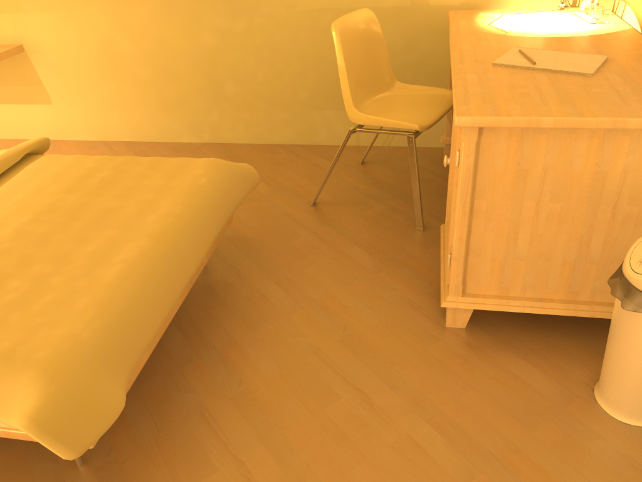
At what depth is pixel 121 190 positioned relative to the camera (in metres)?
1.82

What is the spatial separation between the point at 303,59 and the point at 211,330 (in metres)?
1.65

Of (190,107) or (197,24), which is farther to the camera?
(190,107)

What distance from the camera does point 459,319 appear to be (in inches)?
70.2

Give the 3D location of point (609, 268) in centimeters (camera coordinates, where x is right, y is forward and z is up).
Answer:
(84, 161, -8)

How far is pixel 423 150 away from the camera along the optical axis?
3.01 m

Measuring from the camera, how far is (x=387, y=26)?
275 centimetres

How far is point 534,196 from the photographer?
153 cm

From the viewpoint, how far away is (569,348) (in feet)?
5.57

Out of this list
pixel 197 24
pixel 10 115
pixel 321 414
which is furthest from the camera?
pixel 10 115

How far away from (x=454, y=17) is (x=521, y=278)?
132 cm

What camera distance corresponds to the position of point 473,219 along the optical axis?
5.27ft

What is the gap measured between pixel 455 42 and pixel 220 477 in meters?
1.66

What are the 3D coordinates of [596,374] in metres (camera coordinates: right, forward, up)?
(0.79, 1.60, -0.39)

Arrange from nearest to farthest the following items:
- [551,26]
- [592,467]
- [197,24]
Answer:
[592,467] → [551,26] → [197,24]

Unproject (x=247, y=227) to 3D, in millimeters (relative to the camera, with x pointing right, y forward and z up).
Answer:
(-318, 2418, 59)

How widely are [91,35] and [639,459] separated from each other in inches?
123

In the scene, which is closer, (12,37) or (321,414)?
(321,414)

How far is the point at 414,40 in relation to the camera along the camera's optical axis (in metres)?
2.76

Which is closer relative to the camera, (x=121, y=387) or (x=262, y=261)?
(x=121, y=387)

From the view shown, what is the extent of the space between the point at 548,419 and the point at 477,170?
69cm

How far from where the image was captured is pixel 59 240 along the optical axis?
1580 mm

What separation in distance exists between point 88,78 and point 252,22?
106 cm
